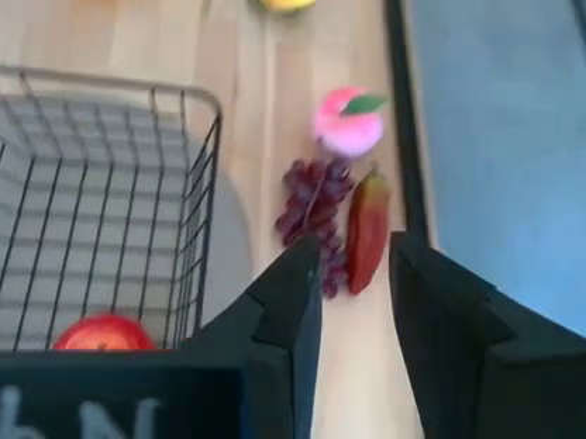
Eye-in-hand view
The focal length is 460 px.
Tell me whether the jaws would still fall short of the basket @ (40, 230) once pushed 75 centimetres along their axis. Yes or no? no
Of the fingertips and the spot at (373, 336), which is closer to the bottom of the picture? The spot at (373, 336) is closer to the bottom edge than the fingertips.
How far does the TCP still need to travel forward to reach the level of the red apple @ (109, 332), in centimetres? The forward distance from the fingertips along the gripper's axis to the red apple @ (109, 332) is 19.8 centimetres.
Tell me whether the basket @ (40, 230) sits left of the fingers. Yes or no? yes
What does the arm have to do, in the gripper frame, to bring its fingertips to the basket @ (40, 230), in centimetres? In the gripper's frame, the offset from the fingertips to the basket @ (40, 230) is 26.5 centimetres to the left, 13.8 centimetres down and 29.9 centimetres forward.
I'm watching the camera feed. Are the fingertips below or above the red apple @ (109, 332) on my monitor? The fingertips appear above the red apple @ (109, 332) in the photo.
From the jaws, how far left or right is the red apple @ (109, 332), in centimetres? The side offset from the fingertips to the red apple @ (109, 332) works out to 16.3 centimetres to the left.
